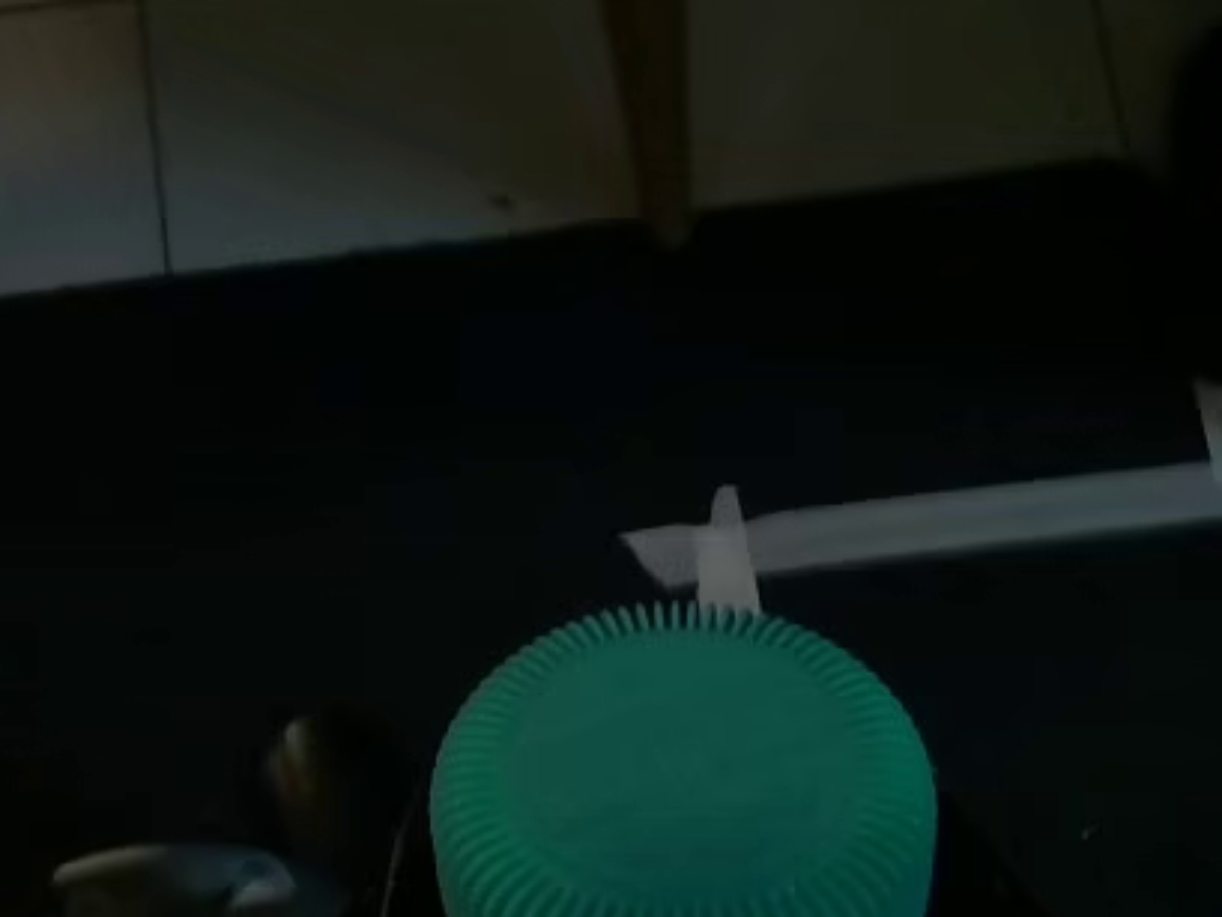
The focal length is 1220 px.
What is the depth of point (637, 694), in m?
0.076
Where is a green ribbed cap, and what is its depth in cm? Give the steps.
Pixel: (685, 793)
Endpoints: (440, 864), (930, 864)
Size in the image = 930 - 440 = 490 px
Actual size ~ 2.8 cm
Depth = focal length * actual size / size in the image = 1220 * 2.8 / 490 = 7.0 cm
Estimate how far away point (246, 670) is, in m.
0.594
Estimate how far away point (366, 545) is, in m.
0.604
